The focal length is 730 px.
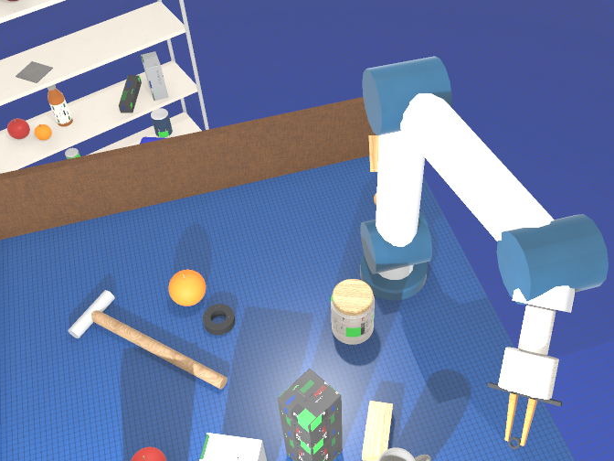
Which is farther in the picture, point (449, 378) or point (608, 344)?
point (608, 344)

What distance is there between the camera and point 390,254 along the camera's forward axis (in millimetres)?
1425

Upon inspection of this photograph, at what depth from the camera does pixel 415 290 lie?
150.9 cm

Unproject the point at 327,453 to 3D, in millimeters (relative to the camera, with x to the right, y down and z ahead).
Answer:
(36, 385, 1257)

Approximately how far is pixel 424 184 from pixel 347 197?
18.8cm

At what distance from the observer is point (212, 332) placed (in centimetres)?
148.2

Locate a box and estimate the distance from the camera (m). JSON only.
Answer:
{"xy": [312, 419], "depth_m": 1.124}

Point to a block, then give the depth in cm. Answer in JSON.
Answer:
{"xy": [376, 430], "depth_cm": 130.4}

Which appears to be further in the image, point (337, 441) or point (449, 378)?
point (449, 378)

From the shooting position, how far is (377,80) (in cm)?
113.5

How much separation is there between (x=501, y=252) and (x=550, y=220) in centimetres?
8.6

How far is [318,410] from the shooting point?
113.3 centimetres

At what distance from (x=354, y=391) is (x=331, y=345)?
11.3 centimetres

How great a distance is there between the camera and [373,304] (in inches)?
54.95

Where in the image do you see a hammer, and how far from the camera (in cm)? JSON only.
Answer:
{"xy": [142, 340], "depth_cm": 145.8}

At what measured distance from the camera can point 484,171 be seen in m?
1.06

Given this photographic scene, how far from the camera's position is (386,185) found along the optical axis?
1.31 m

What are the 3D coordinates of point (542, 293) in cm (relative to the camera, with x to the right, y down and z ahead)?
(32.7, 8.7, 99.5)

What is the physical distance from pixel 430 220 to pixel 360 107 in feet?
1.01

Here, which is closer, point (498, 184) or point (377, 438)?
point (498, 184)
